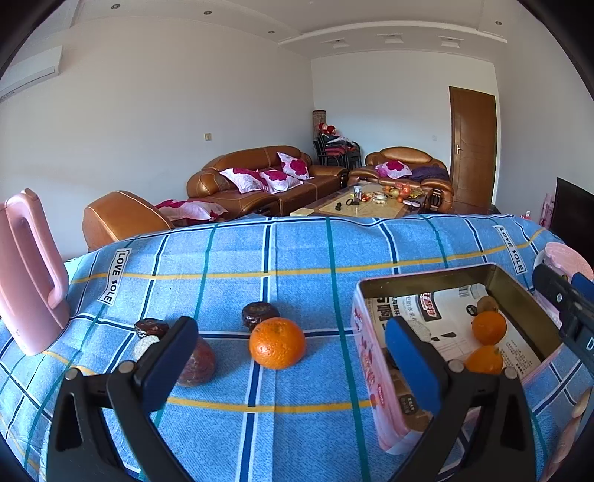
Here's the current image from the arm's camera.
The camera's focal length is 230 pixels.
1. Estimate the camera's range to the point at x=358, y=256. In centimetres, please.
Its depth is about 26.5 cm.
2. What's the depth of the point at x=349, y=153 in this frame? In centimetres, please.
344.5 cm or so.
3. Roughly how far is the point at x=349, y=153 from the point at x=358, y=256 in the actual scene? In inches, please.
Approximately 145.8 in.
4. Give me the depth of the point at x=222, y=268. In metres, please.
About 0.272 m from the camera.
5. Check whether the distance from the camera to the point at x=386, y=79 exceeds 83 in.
Yes.
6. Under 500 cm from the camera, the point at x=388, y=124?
Yes.
